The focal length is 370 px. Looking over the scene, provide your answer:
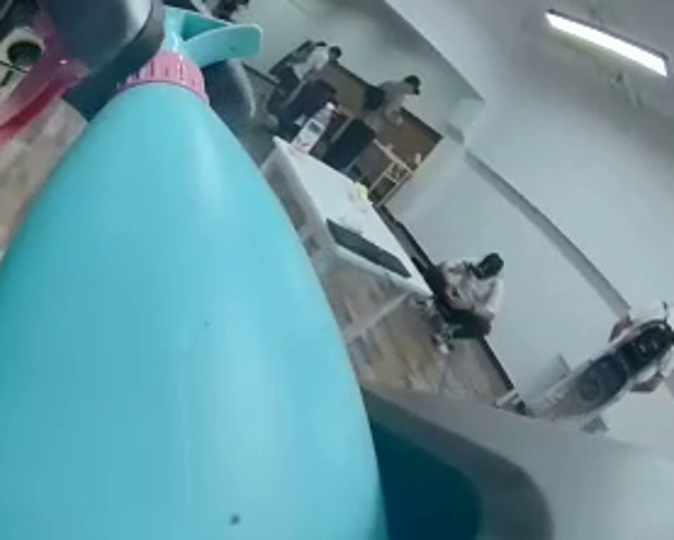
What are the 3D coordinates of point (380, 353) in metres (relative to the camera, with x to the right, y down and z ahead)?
(0.363, 0.668, 3.211)

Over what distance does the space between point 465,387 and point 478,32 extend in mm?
4571

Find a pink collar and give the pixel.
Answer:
(161, 76)

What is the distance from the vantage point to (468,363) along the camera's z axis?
4.558 metres

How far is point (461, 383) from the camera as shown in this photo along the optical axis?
13.151 ft

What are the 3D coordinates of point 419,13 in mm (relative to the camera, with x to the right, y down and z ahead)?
(1390, -3287, 4579)

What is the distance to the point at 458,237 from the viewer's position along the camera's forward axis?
236.93 inches

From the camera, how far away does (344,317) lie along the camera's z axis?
3158mm

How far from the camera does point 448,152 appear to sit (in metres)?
6.414

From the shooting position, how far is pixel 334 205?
1828 mm

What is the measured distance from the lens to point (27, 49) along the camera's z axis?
12.5 centimetres

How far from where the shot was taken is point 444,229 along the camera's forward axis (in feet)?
20.378
